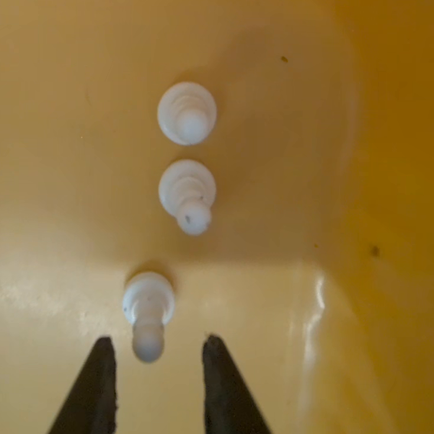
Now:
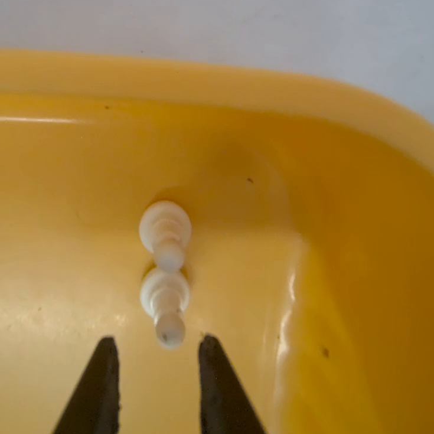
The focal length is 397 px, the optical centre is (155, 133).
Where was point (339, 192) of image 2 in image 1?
[397, 48]
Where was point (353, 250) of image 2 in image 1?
[413, 119]
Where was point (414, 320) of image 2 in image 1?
out of view
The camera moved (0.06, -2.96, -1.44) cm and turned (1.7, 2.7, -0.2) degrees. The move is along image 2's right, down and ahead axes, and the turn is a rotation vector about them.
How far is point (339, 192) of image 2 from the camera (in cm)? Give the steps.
Match in image 1: (397, 48)
Lens distortion: small, but non-square pixels can throw off triangulation
Depth: about 10.6 cm
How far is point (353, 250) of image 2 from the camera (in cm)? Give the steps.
Match in image 1: (413, 119)
Lens distortion: small, but non-square pixels can throw off triangulation
Depth: about 10.6 cm
